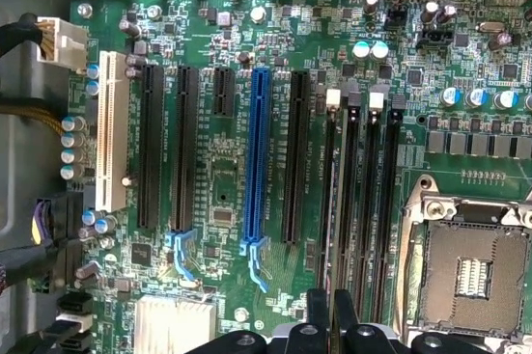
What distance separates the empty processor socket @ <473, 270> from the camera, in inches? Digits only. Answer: 7.7
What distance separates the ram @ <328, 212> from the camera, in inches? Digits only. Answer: 8.0
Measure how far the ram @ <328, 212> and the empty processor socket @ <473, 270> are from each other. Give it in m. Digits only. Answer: 0.081
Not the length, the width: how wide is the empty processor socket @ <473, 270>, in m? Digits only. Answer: 0.048
